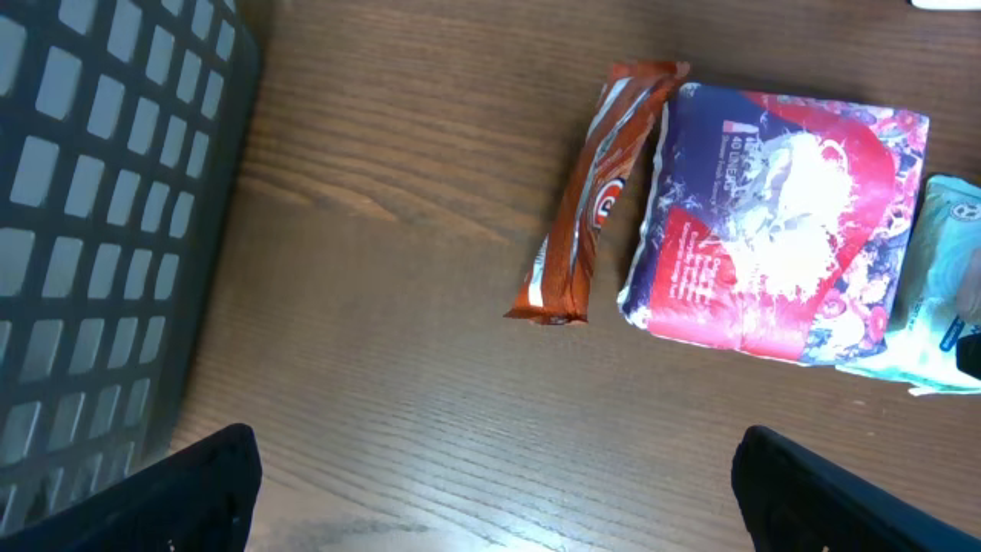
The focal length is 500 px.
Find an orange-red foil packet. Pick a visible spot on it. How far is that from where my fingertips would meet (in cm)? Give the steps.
Where the fingertips would meet: at (490, 453), depth ≈ 9.5 cm
Orange-red foil packet: at (641, 83), depth ≈ 28.7 cm
Ahead = object depth - fingertip depth = 28.7 - 9.5 = 19.2 cm
Right of the fingertips ≈ 8.5 cm
Down from the fingertips ≈ -14.6 cm
Total distance = √(ahead² + right² + down²) = √(19.2² + 8.5² + (-14.6)²) = 25.6 cm
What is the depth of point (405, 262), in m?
0.325
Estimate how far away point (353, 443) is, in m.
0.318
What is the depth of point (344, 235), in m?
0.332
